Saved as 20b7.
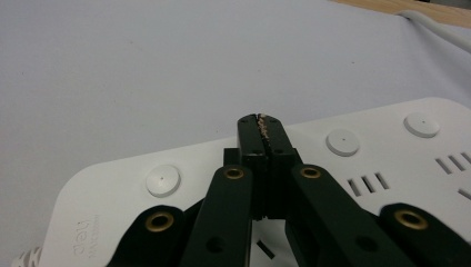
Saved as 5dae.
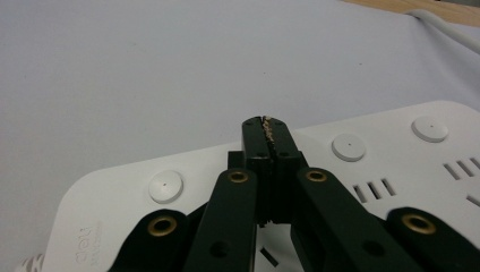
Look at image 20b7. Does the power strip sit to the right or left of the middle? right
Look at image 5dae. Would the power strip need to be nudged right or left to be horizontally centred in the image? left
